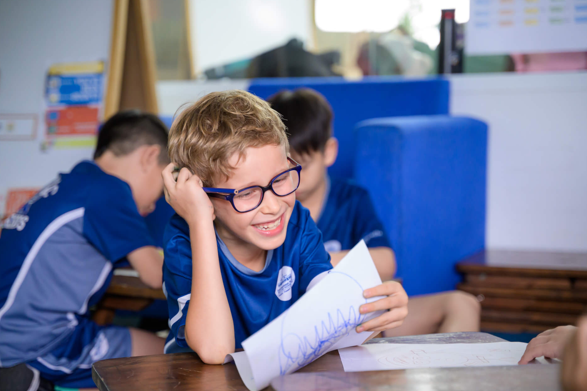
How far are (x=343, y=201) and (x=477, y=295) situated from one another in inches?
37.4

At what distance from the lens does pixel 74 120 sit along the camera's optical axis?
217 centimetres

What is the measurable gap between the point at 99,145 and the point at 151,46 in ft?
2.57

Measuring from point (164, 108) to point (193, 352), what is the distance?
8.04ft

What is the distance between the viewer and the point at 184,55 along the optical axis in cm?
310

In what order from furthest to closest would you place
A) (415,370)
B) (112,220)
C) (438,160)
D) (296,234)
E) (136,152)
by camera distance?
(438,160), (136,152), (112,220), (296,234), (415,370)

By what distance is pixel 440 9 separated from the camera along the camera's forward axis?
2721 mm

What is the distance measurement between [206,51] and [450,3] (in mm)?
1490

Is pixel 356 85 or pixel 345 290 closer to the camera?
pixel 345 290

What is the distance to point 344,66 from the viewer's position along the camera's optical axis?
3.02 meters

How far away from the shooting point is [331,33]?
3.11 meters

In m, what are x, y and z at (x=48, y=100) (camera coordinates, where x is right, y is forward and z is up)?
(-0.98, 2.18, 0.38)

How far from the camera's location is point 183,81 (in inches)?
118

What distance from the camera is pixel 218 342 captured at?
671 mm

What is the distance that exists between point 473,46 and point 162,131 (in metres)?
1.66

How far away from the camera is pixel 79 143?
7.05 feet

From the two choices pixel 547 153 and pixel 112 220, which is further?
pixel 547 153

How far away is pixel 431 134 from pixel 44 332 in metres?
1.31

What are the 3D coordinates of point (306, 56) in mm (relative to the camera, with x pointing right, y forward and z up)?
(68, 2964, 750)

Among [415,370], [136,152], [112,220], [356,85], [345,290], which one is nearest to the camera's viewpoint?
[415,370]

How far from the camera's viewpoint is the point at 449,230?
2073mm

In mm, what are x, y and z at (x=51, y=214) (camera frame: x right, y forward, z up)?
(-581, 1303, -45)

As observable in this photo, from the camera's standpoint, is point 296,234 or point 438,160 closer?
point 296,234
